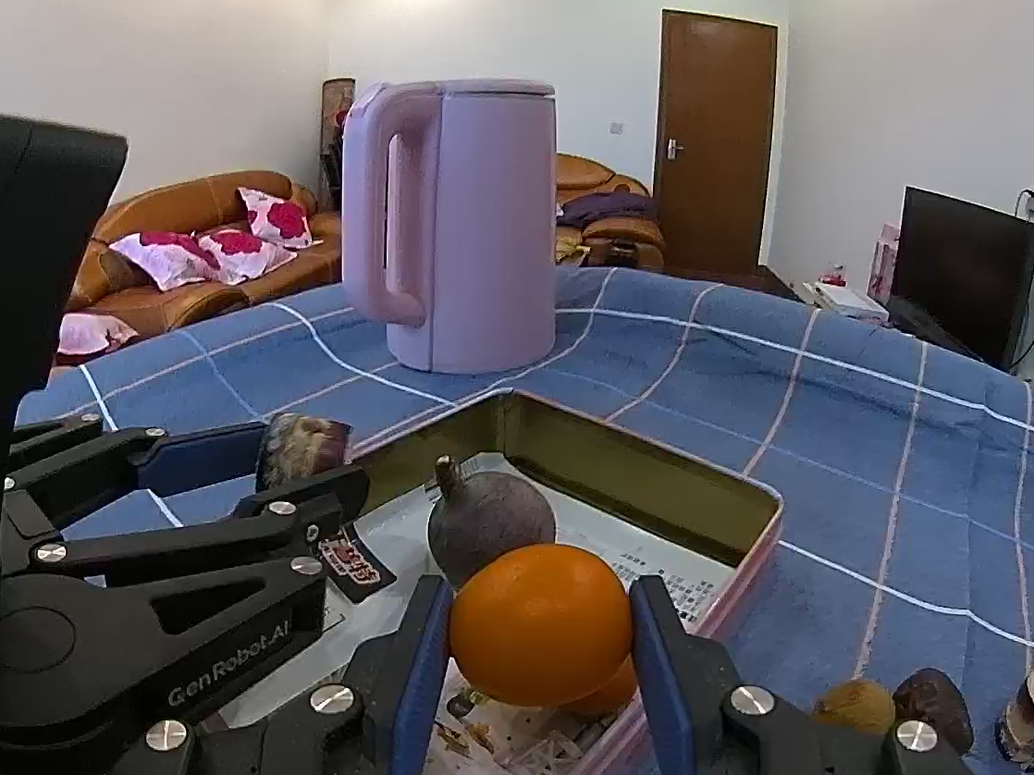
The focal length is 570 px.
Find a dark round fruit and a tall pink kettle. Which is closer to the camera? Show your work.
Dark round fruit: pixel (491, 528), depth ~ 19.7 cm
Tall pink kettle: pixel (463, 222), depth ~ 35.8 cm
Comparison: 19.7 < 35.8
Closer: dark round fruit
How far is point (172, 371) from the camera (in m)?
0.35
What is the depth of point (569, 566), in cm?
11.0
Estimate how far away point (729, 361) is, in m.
0.39
